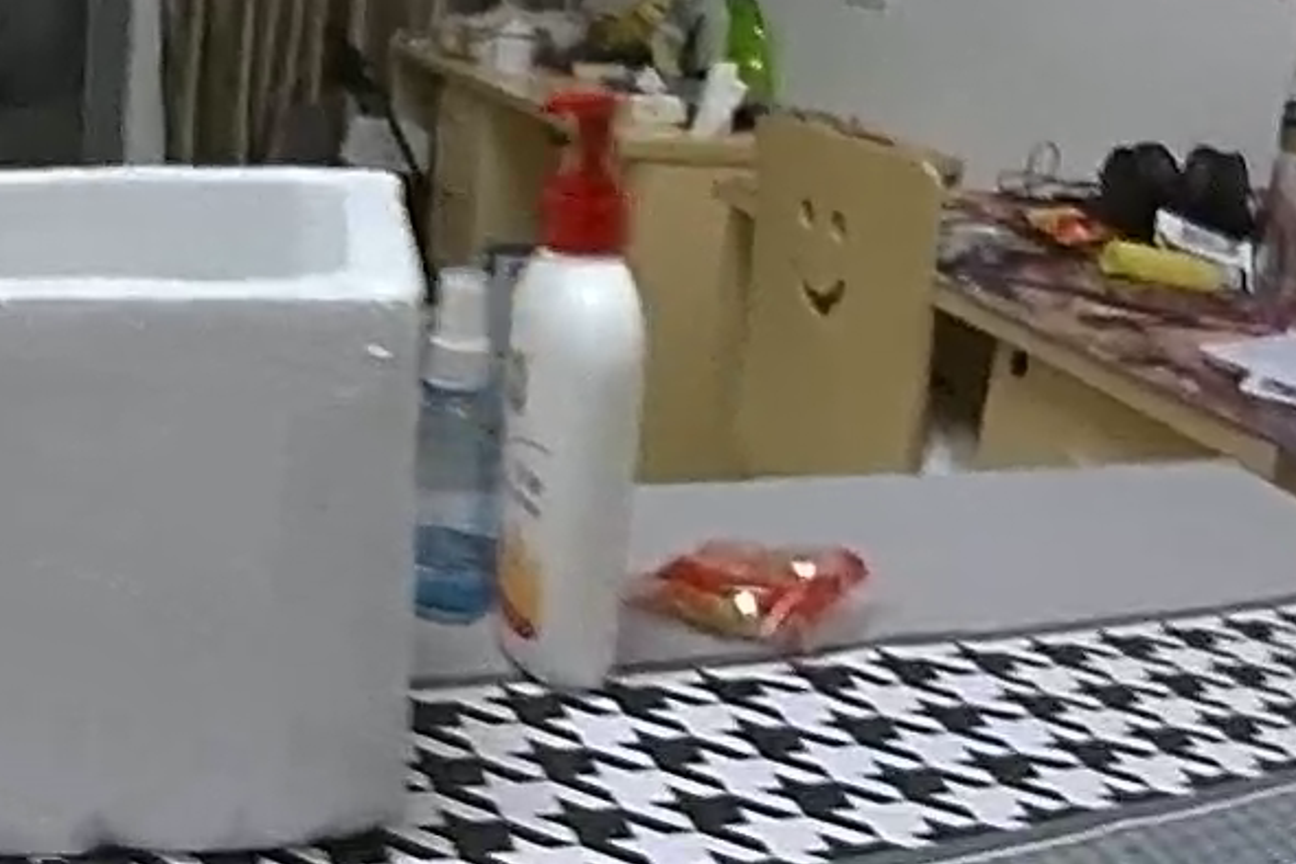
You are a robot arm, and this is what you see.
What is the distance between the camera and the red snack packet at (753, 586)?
Its depth is about 50 centimeters.

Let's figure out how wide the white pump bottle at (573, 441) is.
Best guess: 5 centimeters.

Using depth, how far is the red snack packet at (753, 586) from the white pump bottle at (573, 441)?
11 centimeters or so.

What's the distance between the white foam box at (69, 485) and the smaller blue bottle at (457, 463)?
Around 19 centimeters, point to point.

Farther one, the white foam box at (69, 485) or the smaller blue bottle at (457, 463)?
The smaller blue bottle is further away.

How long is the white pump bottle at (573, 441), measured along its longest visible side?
It measures roughly 19 centimeters.

